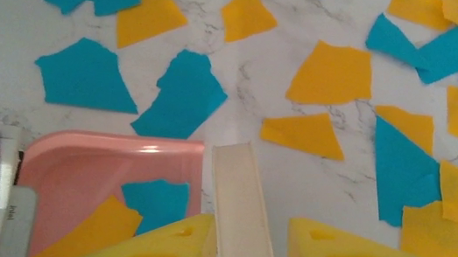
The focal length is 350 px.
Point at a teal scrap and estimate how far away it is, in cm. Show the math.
Location: (156, 202)
Edges: (132, 208), (189, 194)
Size in the image = sqrt((189 - 132)^2 + (208 - 194)^2) = 59 px
Real size ≈ 4.2 cm
Depth = focal length * real size / size in the image = 350 * 4.2 / 59 = 24.9 cm
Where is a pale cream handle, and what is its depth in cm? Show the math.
Location: (240, 193)
Edges: (216, 228), (267, 224)
Size in the image = sqrt((267 - 216)^2 + (228 - 224)^2) = 51 px
Real size ≈ 1.3 cm
Depth = focal length * real size / size in the image = 350 * 1.3 / 51 = 8.9 cm
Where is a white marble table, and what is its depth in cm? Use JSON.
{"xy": [259, 88], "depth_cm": 29.6}
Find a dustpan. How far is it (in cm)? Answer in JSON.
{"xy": [102, 167], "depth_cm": 25.8}
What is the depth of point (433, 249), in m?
0.24
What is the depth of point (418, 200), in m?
0.26
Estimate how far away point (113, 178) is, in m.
0.26
